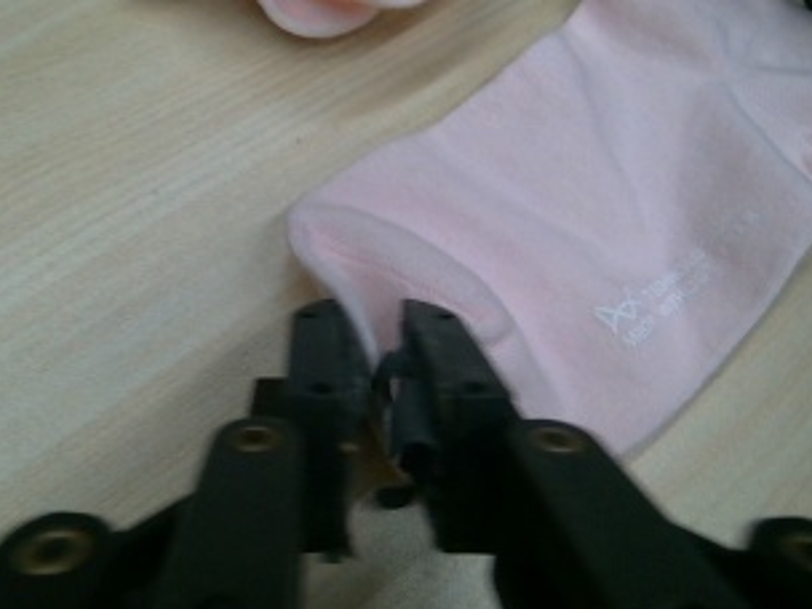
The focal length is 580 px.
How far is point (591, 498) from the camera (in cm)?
6.1
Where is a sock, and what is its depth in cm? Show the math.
Position in the image: (613, 225)
Opposite edges: (511, 66), (726, 356)
Span in the image = √((726 − 511)² + (356 − 66)²) = 361 px
Physical span ≈ 7.8 cm
Distance from the camera = focal length × physical span / span in the image = 580 × 7.8 / 361 = 12.5 cm
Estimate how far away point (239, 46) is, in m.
0.14
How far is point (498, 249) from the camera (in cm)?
11.0
